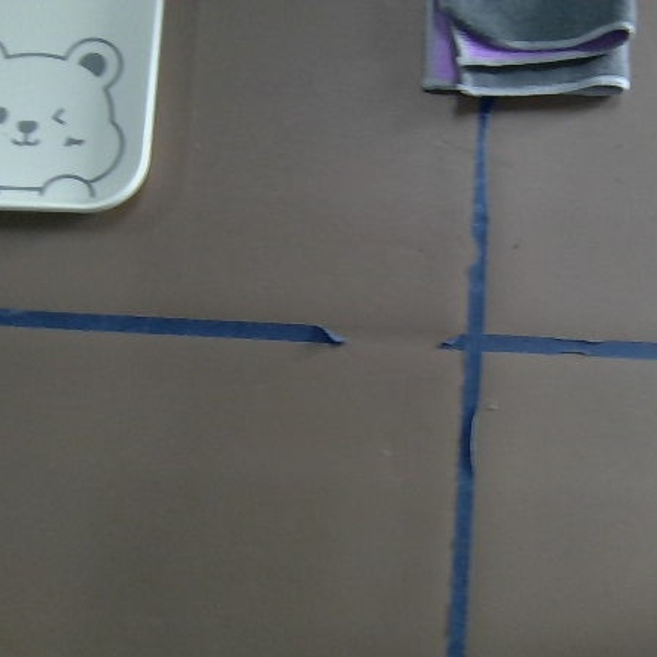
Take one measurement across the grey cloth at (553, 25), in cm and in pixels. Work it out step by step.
True span: about 10.0 cm
Edge pixels: (457, 25), (634, 25)
Span in pixels = 634 - 457 = 177 px
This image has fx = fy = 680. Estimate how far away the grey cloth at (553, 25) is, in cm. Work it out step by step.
Distance from the camera = focal length * true span / span in pixels = 680 * 10.0 / 177 = 38.4 cm
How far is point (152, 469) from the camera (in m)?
0.37
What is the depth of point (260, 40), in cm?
40.9
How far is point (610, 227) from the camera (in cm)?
39.8
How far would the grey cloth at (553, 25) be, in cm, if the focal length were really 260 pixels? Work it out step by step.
Distance from the camera = focal length * true span / span in pixels = 260 * 10.0 / 177 = 14.7 cm
